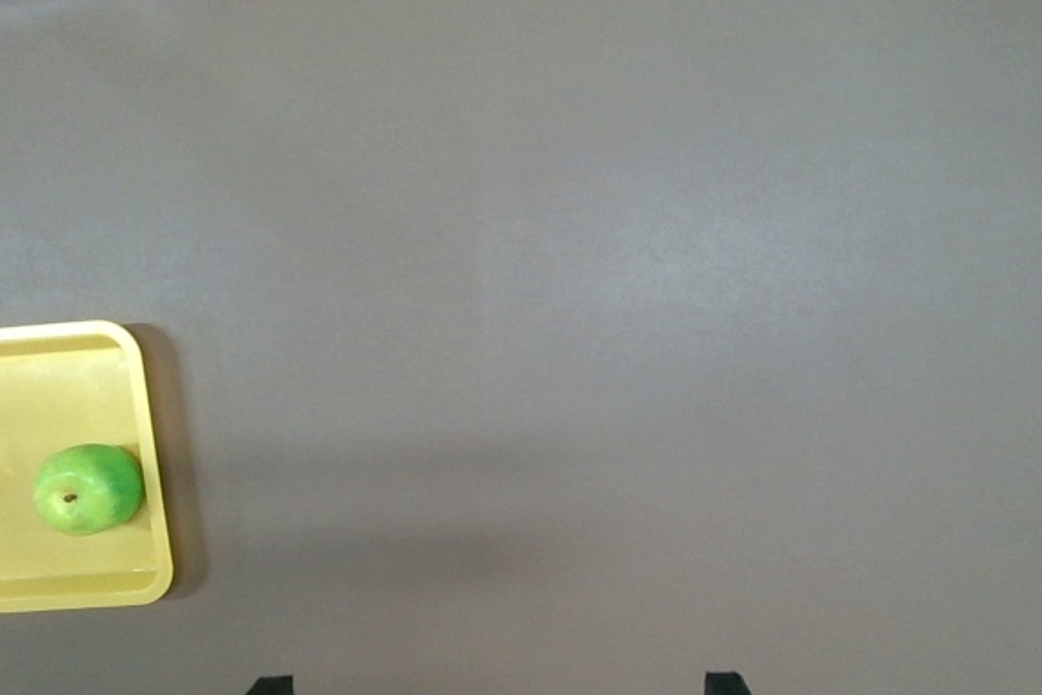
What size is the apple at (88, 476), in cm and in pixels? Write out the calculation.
True size ~ 7.9 cm
Edges: (88, 444), (88, 534)
Apparent size = 534 - 444 = 90 px
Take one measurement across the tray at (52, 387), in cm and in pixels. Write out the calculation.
True size ~ 26.5 cm
Edges: (54, 323), (71, 607)
Apparent size = sqrt((71 - 54)**2 + (607 - 323)**2) = 285 px
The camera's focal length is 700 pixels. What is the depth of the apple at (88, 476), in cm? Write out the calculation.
Distance from the camera = focal length * true size / apparent size = 700 * 7.9 / 90 = 61.4 cm
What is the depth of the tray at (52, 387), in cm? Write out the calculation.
Distance from the camera = focal length * true size / apparent size = 700 * 26.5 / 285 = 65.1 cm
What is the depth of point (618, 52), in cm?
58.5
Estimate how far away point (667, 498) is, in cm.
63.3
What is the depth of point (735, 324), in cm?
60.9
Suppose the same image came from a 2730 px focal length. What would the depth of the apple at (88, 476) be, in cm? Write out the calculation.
Distance from the camera = focal length * true size / apparent size = 2730 * 7.9 / 90 = 239.6 cm
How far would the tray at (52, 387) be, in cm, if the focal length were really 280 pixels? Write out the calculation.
Distance from the camera = focal length * true size / apparent size = 280 * 26.5 / 285 = 26.0 cm
